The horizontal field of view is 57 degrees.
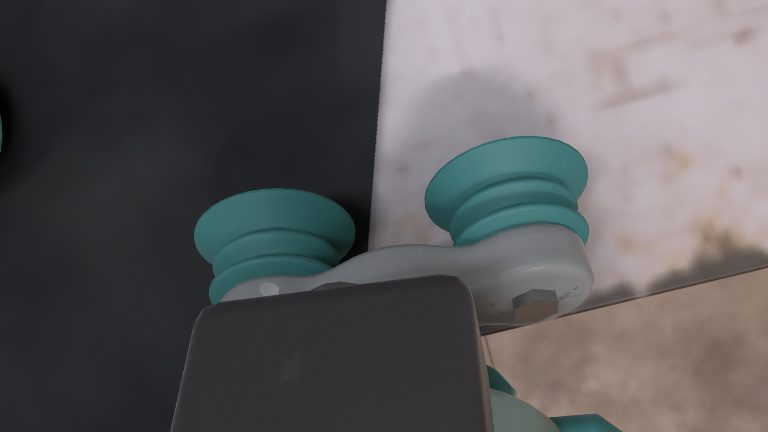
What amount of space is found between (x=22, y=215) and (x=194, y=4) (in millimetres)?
62

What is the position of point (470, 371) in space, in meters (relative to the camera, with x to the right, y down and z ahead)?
(0.008, 0.015, 0.069)

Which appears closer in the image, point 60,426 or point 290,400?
point 290,400

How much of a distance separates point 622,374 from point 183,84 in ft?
2.807

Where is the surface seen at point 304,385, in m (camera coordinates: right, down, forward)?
(-0.008, 0.017, 0.071)

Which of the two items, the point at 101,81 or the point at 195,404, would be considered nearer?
the point at 195,404

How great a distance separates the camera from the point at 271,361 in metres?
0.073

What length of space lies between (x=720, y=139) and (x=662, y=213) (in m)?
0.019

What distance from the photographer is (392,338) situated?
72 millimetres

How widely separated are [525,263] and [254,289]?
0.048 m

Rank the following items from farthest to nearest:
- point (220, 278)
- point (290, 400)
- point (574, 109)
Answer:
1. point (574, 109)
2. point (220, 278)
3. point (290, 400)

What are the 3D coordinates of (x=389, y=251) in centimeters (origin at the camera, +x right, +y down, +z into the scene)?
(0.1, 0.6, 12.5)

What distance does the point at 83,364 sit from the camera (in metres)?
0.163

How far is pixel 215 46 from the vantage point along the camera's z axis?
0.160 metres

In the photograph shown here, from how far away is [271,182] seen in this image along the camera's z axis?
160 mm

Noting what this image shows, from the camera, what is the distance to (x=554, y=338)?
36.18 inches

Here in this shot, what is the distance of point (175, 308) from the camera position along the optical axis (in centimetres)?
16.2

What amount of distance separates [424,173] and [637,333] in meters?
0.823

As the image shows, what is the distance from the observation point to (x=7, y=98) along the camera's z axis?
0.163 metres

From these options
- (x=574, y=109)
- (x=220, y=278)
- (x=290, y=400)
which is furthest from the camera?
(x=574, y=109)

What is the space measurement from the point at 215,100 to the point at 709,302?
0.865 m

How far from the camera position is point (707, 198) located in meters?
0.151

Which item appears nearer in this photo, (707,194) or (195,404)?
(195,404)
